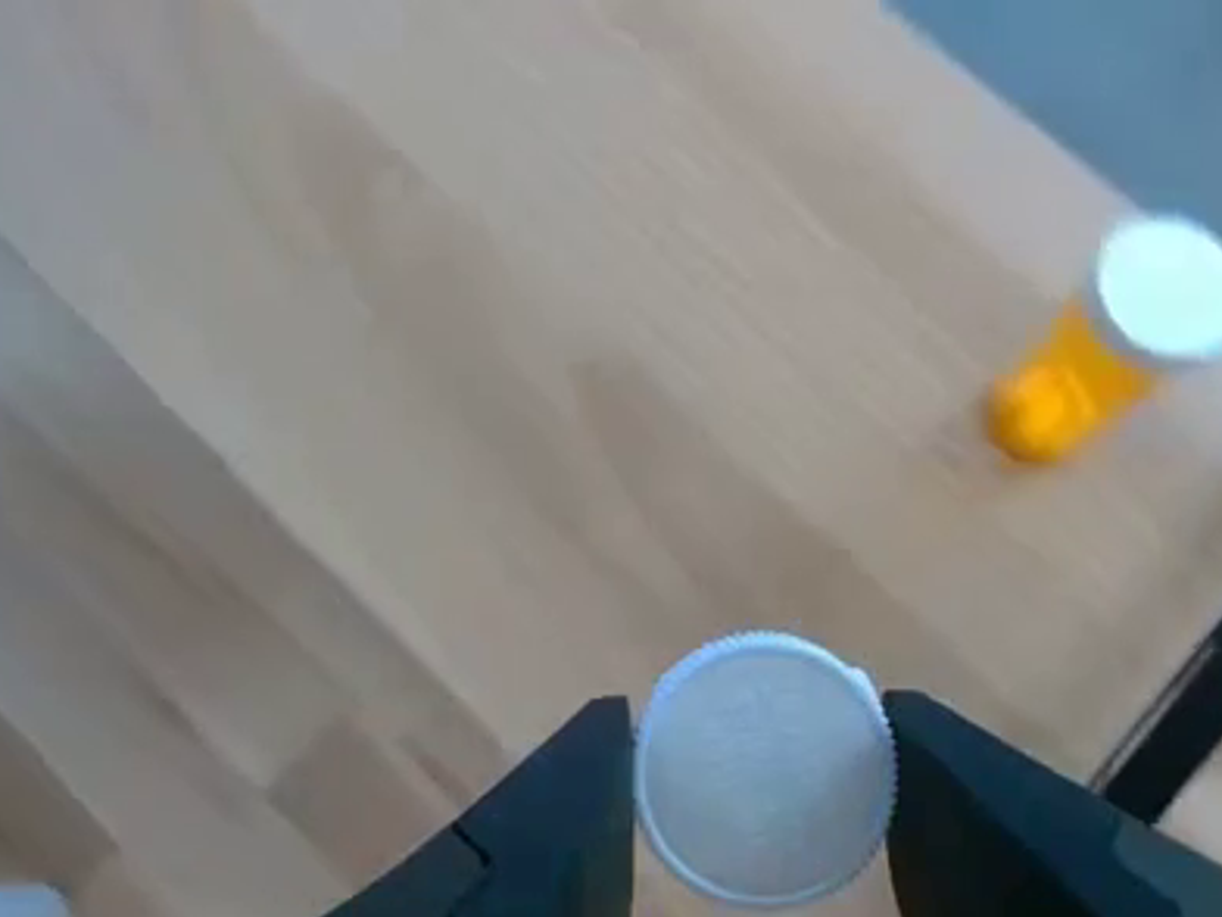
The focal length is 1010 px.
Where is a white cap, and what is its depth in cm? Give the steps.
Location: (765, 737)
Opposite edges: (763, 634), (763, 906)
Size in pixels = 906 - 634 = 272 px
Real size ~ 2.6 cm
Depth = focal length * real size / size in pixels = 1010 * 2.6 / 272 = 9.7 cm
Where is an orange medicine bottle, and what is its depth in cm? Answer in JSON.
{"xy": [1154, 322], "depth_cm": 16.8}
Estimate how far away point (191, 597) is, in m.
0.36
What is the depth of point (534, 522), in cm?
21.9
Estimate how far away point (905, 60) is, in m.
0.26
